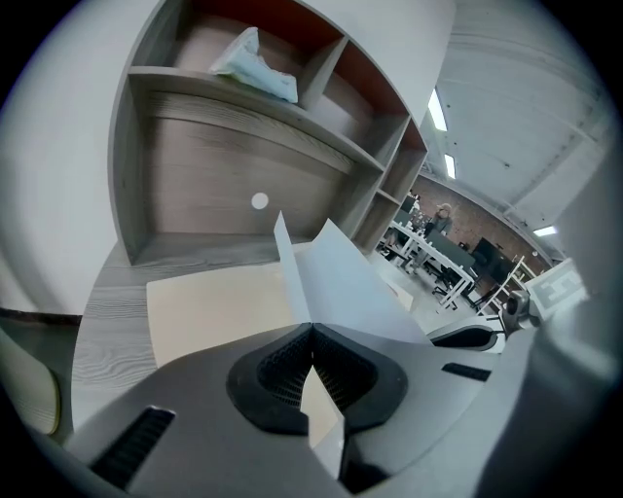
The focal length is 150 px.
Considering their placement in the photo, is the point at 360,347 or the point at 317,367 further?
the point at 317,367

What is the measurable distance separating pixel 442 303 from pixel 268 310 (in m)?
3.39

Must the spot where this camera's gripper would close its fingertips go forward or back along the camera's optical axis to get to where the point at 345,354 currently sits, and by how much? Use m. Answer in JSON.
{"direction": "back", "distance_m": 0.039}

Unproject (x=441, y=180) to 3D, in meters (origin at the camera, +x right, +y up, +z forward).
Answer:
(4.062, 2.187, 3.424)

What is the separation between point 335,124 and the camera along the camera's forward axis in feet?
1.19

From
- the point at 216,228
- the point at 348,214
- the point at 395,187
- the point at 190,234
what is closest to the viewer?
the point at 190,234

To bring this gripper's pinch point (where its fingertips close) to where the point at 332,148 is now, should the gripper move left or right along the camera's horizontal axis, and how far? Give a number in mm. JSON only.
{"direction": "right", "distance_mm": 59}

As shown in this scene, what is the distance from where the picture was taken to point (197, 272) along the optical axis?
0.844ft

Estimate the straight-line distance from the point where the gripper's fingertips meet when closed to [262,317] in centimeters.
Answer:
17.0

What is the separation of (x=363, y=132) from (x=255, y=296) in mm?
602

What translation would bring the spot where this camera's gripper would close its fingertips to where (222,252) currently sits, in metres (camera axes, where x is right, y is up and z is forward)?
(-0.226, 0.049, 0.225)

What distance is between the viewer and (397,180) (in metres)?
0.59

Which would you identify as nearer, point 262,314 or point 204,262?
point 262,314

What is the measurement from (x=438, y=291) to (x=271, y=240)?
3684 mm

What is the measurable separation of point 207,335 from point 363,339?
215 mm

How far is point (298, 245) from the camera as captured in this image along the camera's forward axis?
38.9 centimetres

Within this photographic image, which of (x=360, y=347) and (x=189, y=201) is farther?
(x=189, y=201)

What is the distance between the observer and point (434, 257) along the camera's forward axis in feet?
6.18

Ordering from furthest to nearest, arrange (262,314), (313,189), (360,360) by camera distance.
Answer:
(313,189)
(262,314)
(360,360)

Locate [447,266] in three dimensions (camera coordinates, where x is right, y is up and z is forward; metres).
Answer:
(2.062, -0.245, 1.747)

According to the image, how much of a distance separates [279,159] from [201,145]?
0.642 feet

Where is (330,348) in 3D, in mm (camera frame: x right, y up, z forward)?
(13, -62, 82)

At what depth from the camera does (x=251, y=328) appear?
0.21 metres

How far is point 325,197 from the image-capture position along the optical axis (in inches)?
20.71

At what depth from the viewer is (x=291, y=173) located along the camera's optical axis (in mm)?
402

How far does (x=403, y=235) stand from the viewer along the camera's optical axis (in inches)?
110.29

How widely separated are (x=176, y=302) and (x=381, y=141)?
0.67 metres
